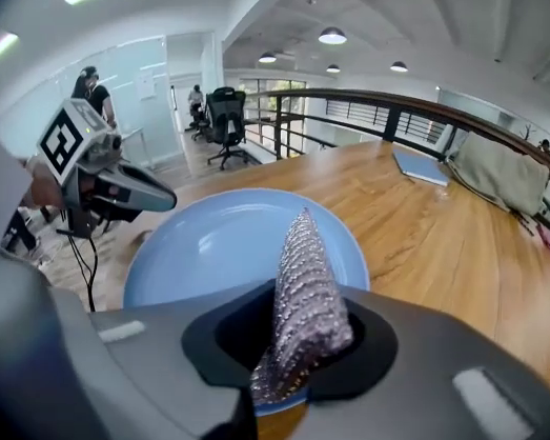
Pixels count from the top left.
Operator: camera-to-point at (163,102) minus camera-to-point at (427,253)? No need to be exact. Tell me briefly.
Robot: It's 2026 millimetres farther away.
Operator: How far is the point at (429,173) from where the picture was taken? No need to be exact. Tell me briefly.
Robot: Maybe 326 millimetres.
Operator: Which is closer to the camera if you compare the point at (391,260) and the point at (190,198)? Tell me briefly.
Robot: The point at (391,260), I think.
Operator: Check whether the point at (192,262) lies at a greater depth than the point at (301,62). True or false?
Robot: False
